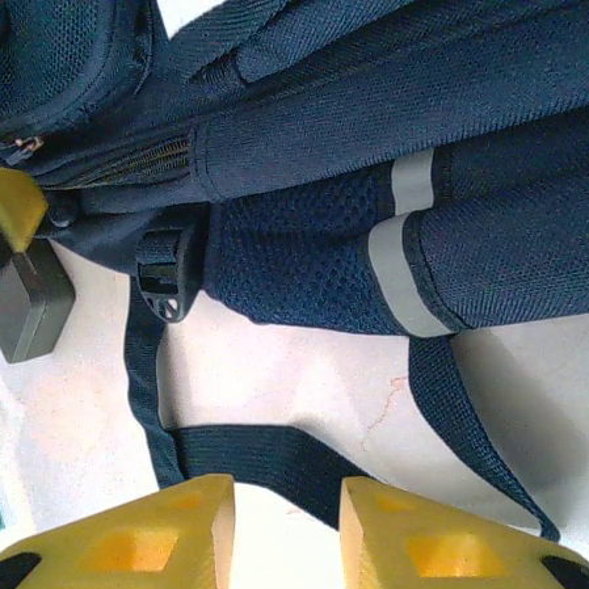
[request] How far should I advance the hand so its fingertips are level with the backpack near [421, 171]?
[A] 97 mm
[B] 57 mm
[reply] B
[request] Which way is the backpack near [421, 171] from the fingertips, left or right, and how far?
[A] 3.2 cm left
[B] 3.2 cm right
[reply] B
